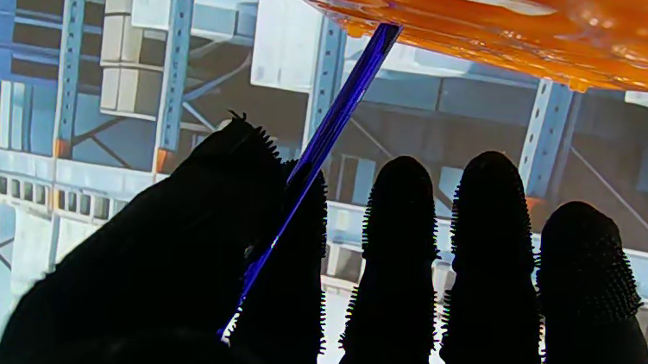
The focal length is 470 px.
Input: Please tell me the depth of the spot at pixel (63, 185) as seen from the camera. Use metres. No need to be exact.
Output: 0.50
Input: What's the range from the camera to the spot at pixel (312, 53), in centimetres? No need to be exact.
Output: 47
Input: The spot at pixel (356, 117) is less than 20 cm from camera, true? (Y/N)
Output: N
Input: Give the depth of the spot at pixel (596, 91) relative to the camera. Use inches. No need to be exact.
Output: 18
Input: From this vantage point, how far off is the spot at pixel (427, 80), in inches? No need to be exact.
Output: 18
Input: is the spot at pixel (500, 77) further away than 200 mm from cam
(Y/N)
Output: Y
